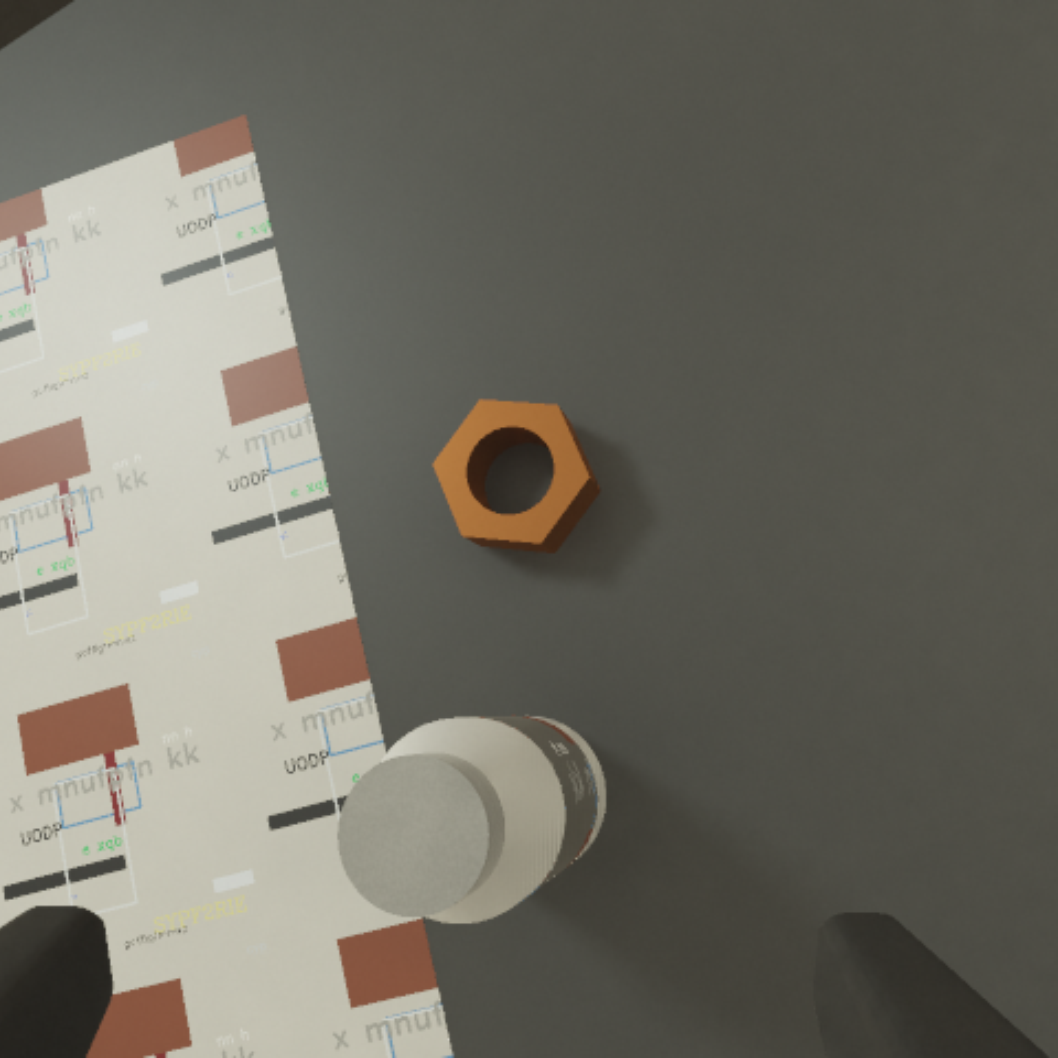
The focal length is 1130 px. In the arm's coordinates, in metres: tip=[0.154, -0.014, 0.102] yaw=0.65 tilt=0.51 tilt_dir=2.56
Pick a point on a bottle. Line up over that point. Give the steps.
Bottle: pixel (470, 816)
Going straight down, the gripper lands at: (659, 803)
Gap right in the picture ≈ -0.025 m
Gap up in the picture ≈ 0.005 m
Picture right, in the arm's axes = (cos(yaw), sin(yaw)) = (cos(0.65), sin(0.65)) = (0.796, 0.605)
Picture up, in the arm's axes = (-sin(yaw), cos(yaw)) = (-0.605, 0.796)
Move = gap right · picture right + gap up · picture up = -0.025 · (0.796, 0.605) + 0.005 · (-0.605, 0.796) = (-0.023, -0.011) m
New position = tip + move = (0.154, -0.014) + (-0.023, -0.011) = (0.131, -0.025) m
Length of the move = √((-0.023)² + (-0.011)²) = 0.025 m
Lined up already (within 0.02 m)? 0.025 ≥ 0.02, so no
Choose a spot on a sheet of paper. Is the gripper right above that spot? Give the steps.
Sheet of paper: pixel (56, 620)
Going straight down, the gripper lands at: (659, 803)
Gap right in the picture ≈ -0.187 m
Gap up in the picture ≈ 0.052 m
Picture right, in the arm's axes = (cos(yaw), sin(yaw)) = (cos(0.65), sin(0.65)) = (0.796, 0.605)
Picture up, in the arm's axes = (-sin(yaw), cos(yaw)) = (-0.605, 0.796)
Move = gap right · picture right + gap up · picture up = -0.187 · (0.796, 0.605) + 0.052 · (-0.605, 0.796) = (-0.180, -0.072) m
New position = tip + move = (0.154, -0.014) + (-0.180, -0.072) = (-0.026, -0.086) m
Length of the move = √((-0.180)² + (-0.072)²) = 0.194 m
Lined up (within 0.02 m)? 0.194 ≥ 0.02, so no
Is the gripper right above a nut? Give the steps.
Nut: pixel (479, 455)
Going straight down, the gripper lands at: (659, 803)
Gap right in the picture ≈ -0.048 m
Gap up in the picture ≈ 0.096 m
Picture right, in the arm's axes = (cos(yaw), sin(yaw)) = (cos(0.65), sin(0.65)) = (0.796, 0.605)
Picture up, in the arm's axes = (-sin(yaw), cos(yaw)) = (-0.605, 0.796)
Move = gap right · picture right + gap up · picture up = -0.048 · (0.796, 0.605) + 0.096 · (-0.605, 0.796) = (-0.096, 0.047) m
New position = tip + move = (0.154, -0.014) + (-0.096, 0.047) = (0.058, 0.033) m
Length of the move = √((-0.096)² + 0.047²) = 0.107 m
Lined up (within 0.02 m)? 0.107 ≥ 0.02, so no
